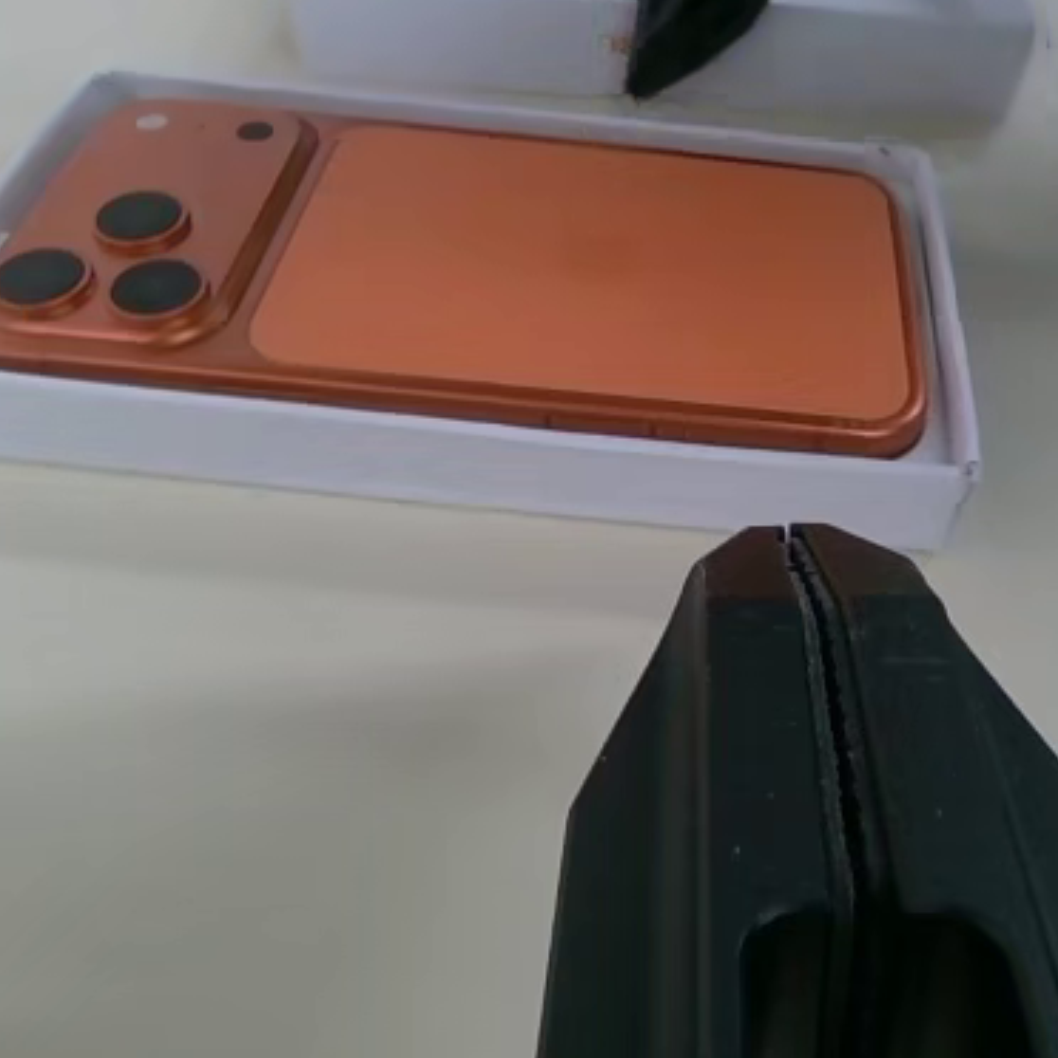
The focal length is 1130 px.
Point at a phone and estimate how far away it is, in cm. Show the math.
Position in the image: (217, 246)
Edge pixels: (19, 226), (921, 321)
Apparent span = sqrt((921 - 19)^2 + (321 - 226)^2) = 907 px
Real span: about 15.8 cm
Distance from the camera = focal length * real span / apparent span = 1130 * 15.8 / 907 = 19.7 cm
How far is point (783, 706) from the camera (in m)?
0.067
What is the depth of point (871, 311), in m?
0.198
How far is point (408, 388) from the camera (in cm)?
17.7
